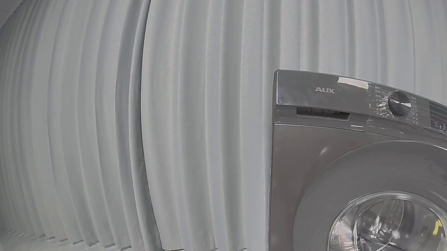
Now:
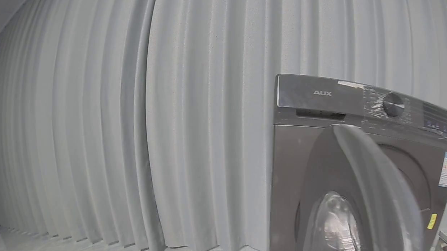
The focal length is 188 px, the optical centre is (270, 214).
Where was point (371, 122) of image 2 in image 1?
[377, 122]
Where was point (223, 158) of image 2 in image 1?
[220, 159]
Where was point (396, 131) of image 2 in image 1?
[402, 131]
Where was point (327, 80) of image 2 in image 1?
[329, 76]
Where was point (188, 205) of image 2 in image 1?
[185, 207]
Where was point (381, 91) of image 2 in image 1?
[386, 89]
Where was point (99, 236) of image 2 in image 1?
[95, 238]
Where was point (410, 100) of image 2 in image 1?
[416, 98]
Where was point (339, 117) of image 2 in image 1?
[343, 116]
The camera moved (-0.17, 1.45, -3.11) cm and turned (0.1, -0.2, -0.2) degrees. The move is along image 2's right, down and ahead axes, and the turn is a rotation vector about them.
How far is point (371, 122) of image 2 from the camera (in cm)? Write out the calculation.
Same point in image 1: (377, 122)
Lens distortion: too large to triangulate
Estimated depth ≈ 40.0 cm
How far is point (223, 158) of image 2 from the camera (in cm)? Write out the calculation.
Same point in image 1: (220, 159)
Lens distortion: small
Without the rotation = (220, 159) rotated by (-0.1, 0.2, 0.2) degrees = (221, 159)
Shift in x = 221 − 223 = -2 px, too small to triangulate
Estimated depth ≈ 92.3 cm
